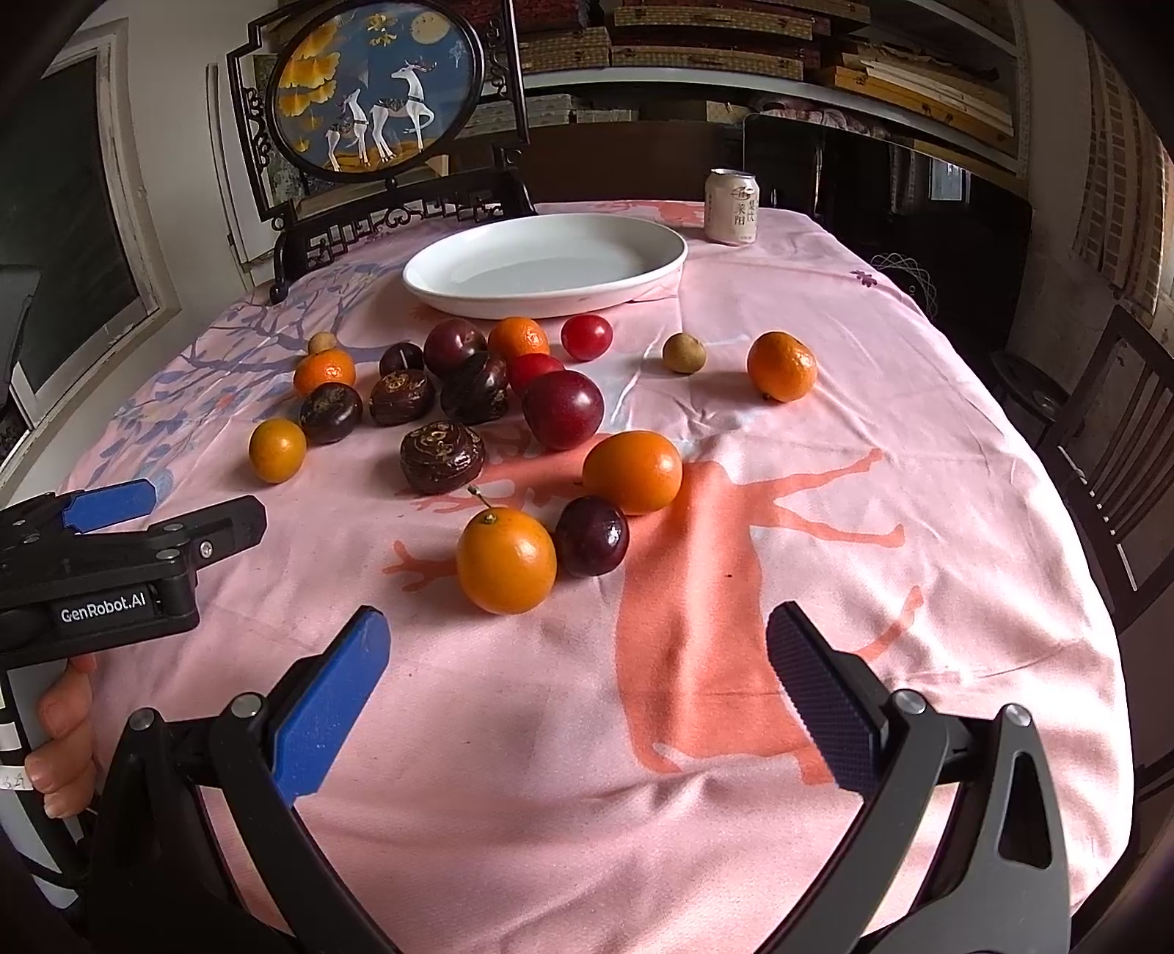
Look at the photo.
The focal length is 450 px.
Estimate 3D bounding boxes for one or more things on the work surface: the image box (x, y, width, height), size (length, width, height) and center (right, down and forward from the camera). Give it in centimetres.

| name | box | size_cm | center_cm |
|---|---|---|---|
| orange fruit | [456, 507, 101, 107] | [3.0, 2.6, 3.4] | [-2.6, 3.3, 15.1] |

